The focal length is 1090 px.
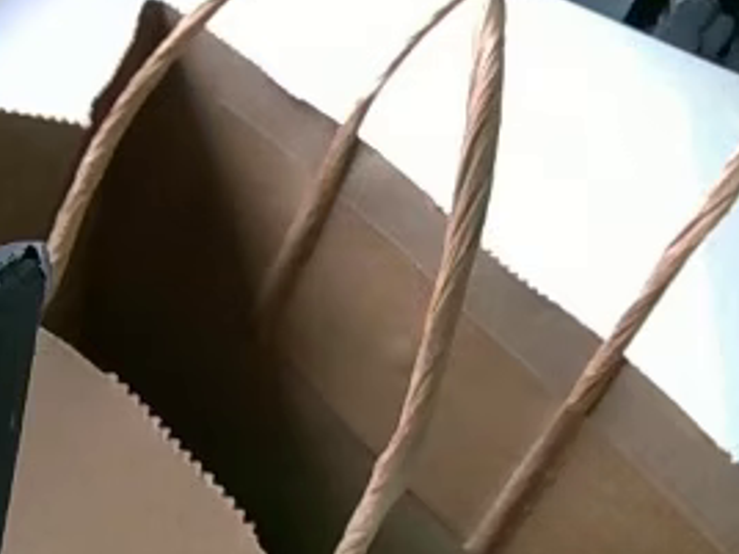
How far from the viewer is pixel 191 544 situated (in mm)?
157

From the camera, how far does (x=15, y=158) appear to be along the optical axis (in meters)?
0.247

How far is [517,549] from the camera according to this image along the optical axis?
0.235 m

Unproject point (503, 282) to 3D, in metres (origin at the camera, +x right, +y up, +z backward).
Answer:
(0.027, -0.001, -0.227)

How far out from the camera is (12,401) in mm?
91

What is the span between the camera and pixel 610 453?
22.0 cm

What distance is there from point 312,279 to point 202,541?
0.113 metres

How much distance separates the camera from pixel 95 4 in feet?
1.743

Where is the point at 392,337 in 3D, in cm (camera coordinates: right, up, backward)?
(0.5, -1.4, -25.5)

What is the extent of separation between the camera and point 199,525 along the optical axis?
0.156 m

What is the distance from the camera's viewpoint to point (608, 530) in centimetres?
22.2
